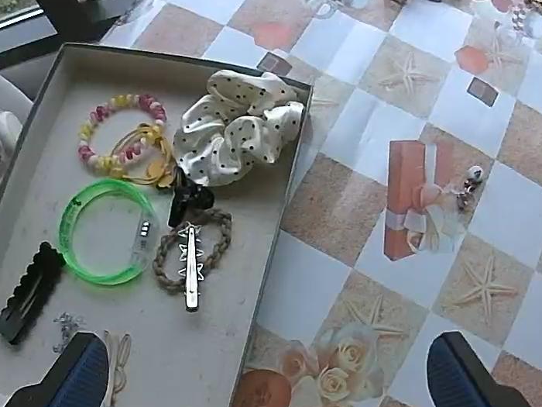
Prompt: Give your best guess for how wide the cloth at x=241, y=124 is. Reply in plain English.
Response: From the image, the width of the cloth at x=241, y=124 is estimated at 96 millimetres.

Prompt: From this vantage point, how far off is the cloth at x=241, y=124? Reply in plain English.
Response: The cloth at x=241, y=124 lies at roughly 317 millimetres from the camera.

